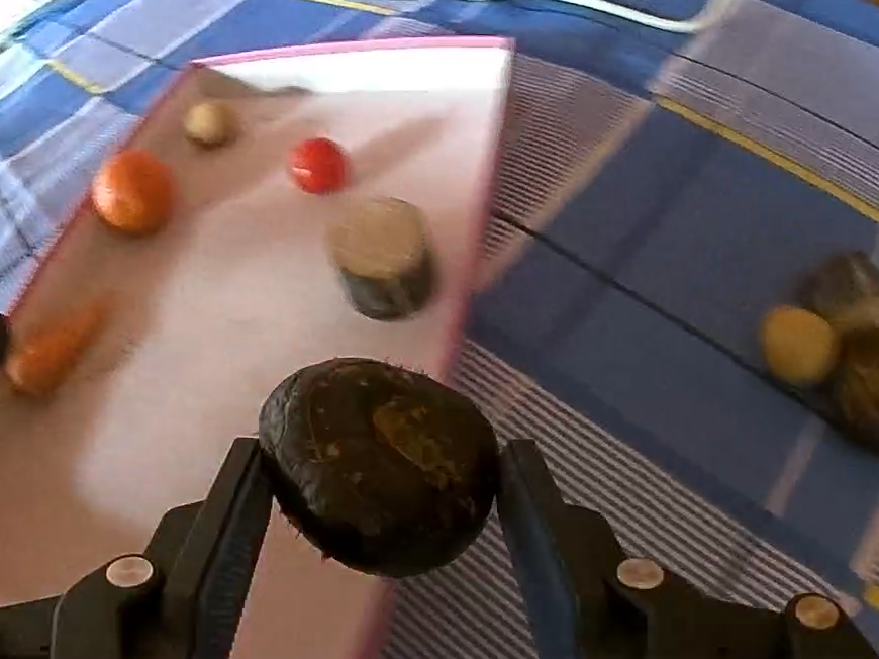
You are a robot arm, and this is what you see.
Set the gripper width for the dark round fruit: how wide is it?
Best guess: 1.8 in.
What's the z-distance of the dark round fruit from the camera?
Somewhere near 4.0 in.
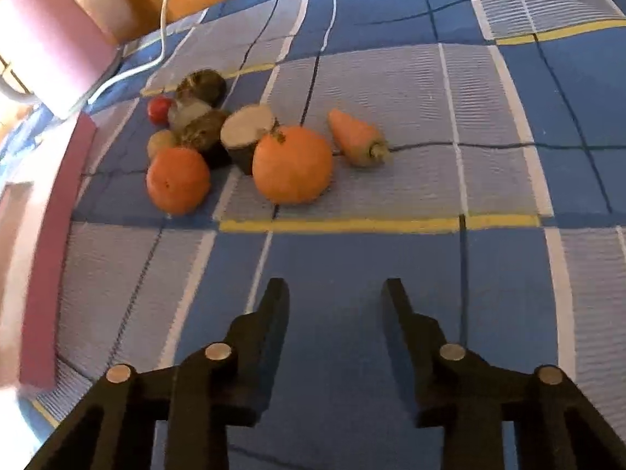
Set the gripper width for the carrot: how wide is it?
Best guess: 0.9 in.
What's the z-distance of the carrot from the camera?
Somewhere near 6.7 in.
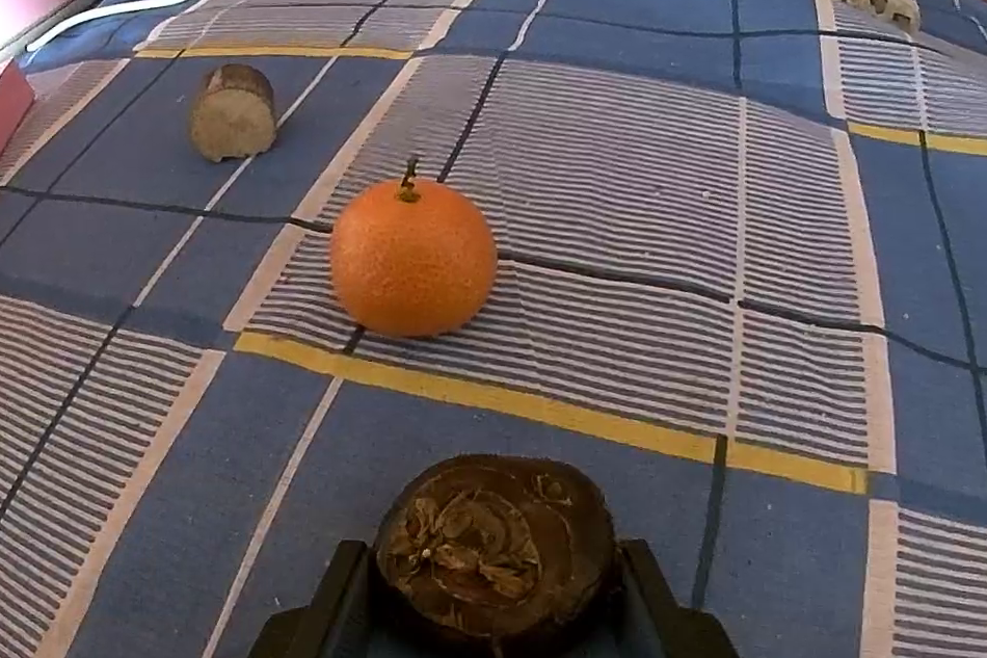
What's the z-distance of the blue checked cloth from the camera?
Somewhere near 6.7 in.
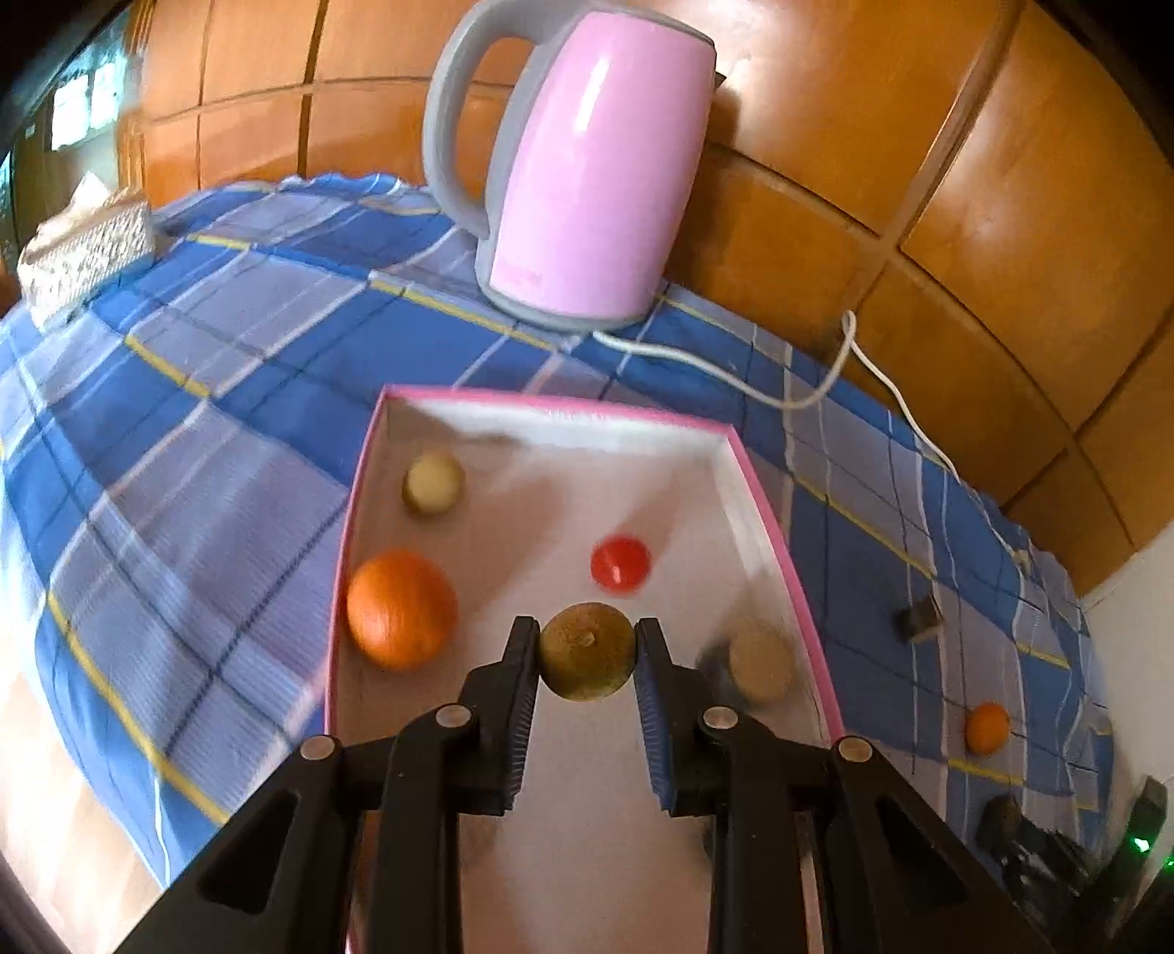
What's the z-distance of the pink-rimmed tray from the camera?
Somewhere near 8.5 in.
